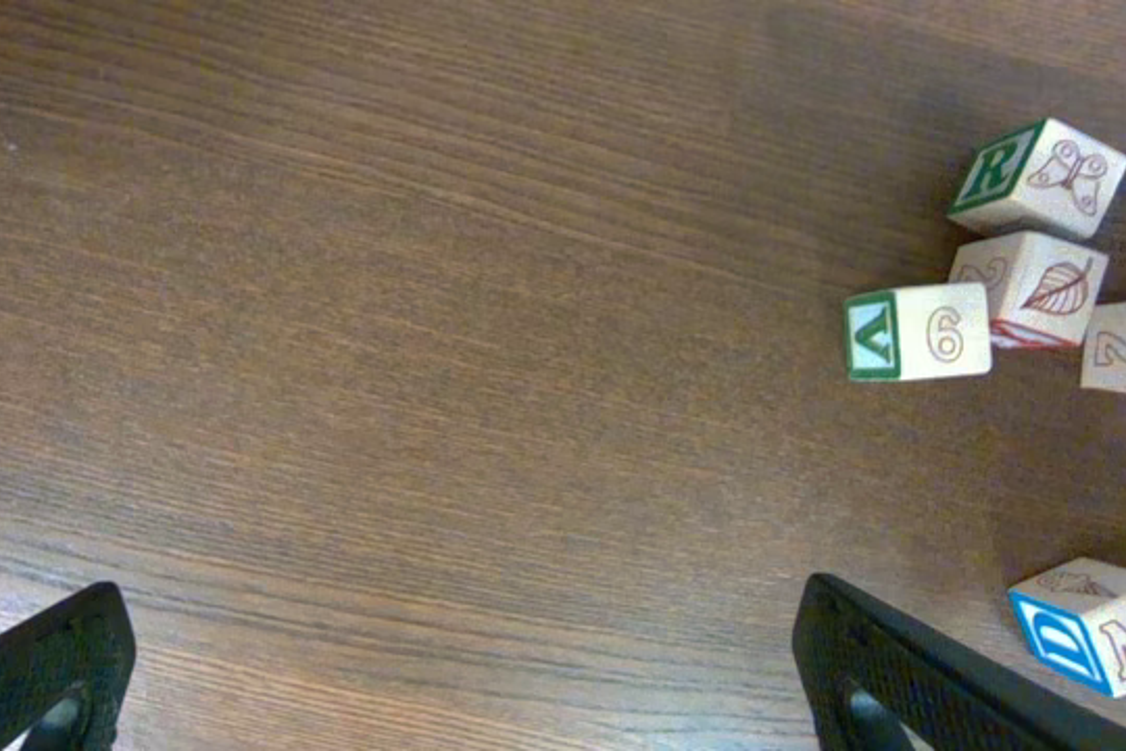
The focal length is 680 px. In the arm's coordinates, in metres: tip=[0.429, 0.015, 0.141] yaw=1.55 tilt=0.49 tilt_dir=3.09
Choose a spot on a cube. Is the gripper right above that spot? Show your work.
Cube: at (1043, 176)
Where the gripper would land: (458, 486)
Gap right in the picture ~ 0.191 m
Gap up in the picture ~ 0.107 m
Picture right, in the arm's axes = (cos(yaw), sin(yaw)) = (cos(1.55), sin(1.55)) = (0.021, 1.000)
Picture up, in the arm's axes = (-sin(yaw), cos(yaw)) = (-1.000, 0.021)
Move = gap right * picture right + gap up * picture up = 0.191 * (0.021, 1.000) + 0.107 * (-1.000, 0.021) = (-0.103, 0.193) m
New position = tip + move = (0.429, 0.015) + (-0.103, 0.193) = (0.326, 0.208) m
Length of the move = sqrt((-0.103)**2 + 0.193**2) = 0.219 m
Lined up (within 0.02 m)? 0.219 >= 0.02, so no
